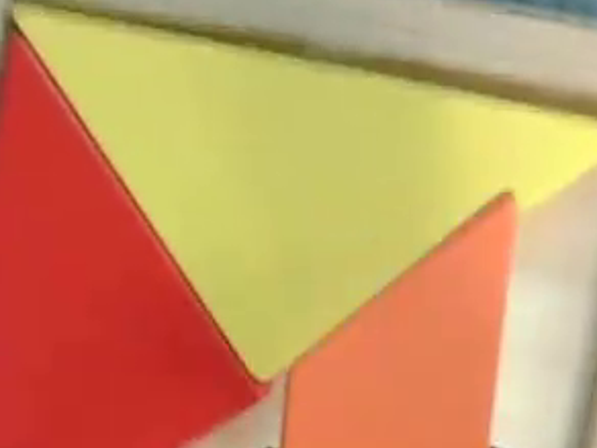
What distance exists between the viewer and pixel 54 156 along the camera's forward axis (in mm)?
147

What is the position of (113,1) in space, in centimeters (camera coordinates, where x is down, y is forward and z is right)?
(-3.3, 14.7, -2.7)

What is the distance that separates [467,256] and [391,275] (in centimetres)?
3.2

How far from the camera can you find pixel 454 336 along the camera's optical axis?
10.7 cm

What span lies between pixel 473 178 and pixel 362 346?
0.040 metres

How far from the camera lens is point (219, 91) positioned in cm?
14.3

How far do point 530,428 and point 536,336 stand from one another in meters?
0.015

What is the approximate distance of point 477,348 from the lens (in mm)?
108

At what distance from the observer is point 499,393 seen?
143 mm

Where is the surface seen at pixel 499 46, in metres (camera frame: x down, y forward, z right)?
(-0.026, 0.137, 0.030)

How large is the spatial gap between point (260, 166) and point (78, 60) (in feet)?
0.104

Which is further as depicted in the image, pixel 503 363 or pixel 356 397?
pixel 503 363

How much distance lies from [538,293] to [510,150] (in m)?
0.024

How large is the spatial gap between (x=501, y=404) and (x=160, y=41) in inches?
3.01

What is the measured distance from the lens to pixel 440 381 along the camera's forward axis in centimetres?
10.8

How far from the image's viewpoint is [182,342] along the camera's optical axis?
0.470 feet

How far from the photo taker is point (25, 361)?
5.82 inches

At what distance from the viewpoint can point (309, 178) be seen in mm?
140

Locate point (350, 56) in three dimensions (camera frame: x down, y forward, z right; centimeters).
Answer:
(-2.5, 14.1, 0.8)

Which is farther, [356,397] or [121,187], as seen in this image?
[121,187]
